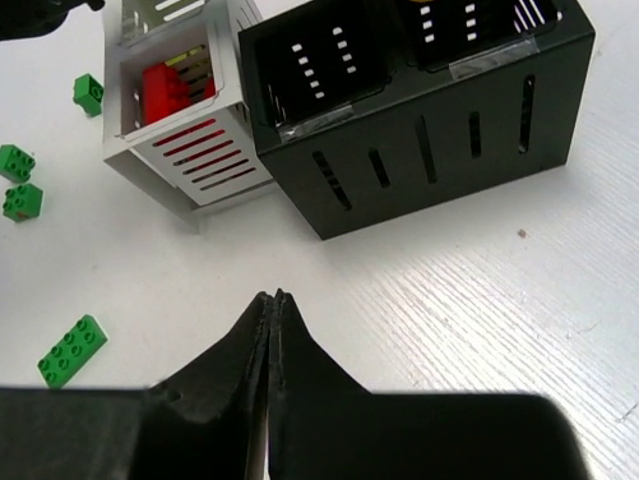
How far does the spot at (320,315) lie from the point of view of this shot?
38.0 centimeters
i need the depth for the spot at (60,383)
42.2 centimeters
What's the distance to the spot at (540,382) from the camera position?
31.7 centimeters
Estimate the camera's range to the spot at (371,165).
32.2 centimeters
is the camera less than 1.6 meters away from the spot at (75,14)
yes
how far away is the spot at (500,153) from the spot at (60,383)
40.1 centimeters
